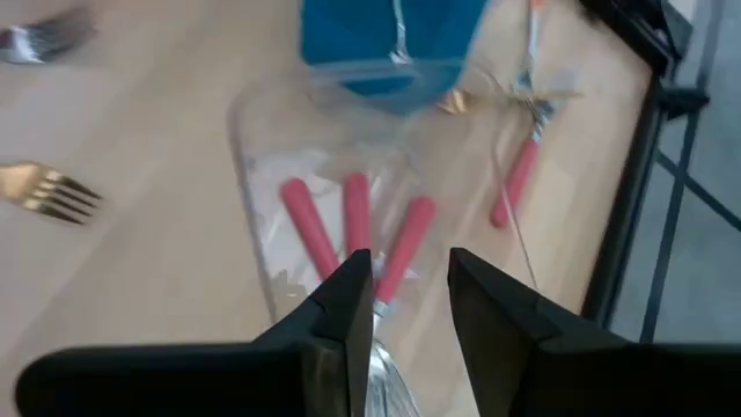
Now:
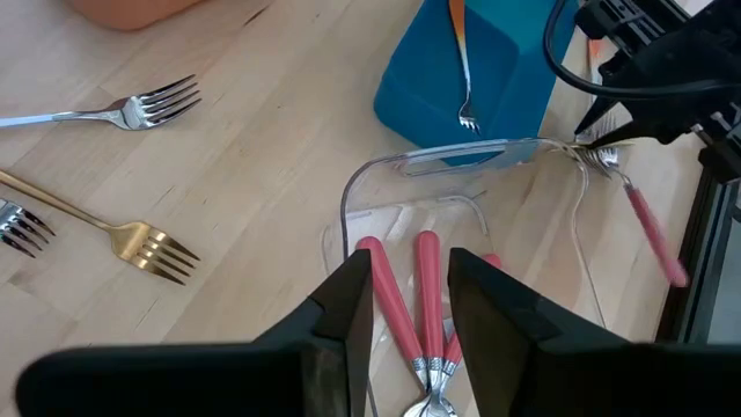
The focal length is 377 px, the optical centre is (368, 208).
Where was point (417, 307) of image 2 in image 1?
[346, 247]
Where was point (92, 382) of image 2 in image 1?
on the gripper
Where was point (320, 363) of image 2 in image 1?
on the gripper
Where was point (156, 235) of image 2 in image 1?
[51, 175]
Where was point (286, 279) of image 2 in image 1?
[202, 222]
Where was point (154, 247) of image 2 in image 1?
[48, 187]
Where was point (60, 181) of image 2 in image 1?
out of view
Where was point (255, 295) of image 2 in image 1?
[167, 238]
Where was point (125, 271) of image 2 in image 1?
[14, 213]
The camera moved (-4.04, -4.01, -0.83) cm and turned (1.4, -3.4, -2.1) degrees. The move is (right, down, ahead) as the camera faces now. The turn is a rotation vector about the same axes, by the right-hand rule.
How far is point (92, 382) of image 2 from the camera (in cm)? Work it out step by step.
Match in image 1: it moves with the camera, so can't triangulate
Estimated depth ≈ 3.5 cm
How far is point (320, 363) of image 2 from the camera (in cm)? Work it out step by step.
Match in image 1: it moves with the camera, so can't triangulate
Estimated depth ≈ 4.4 cm
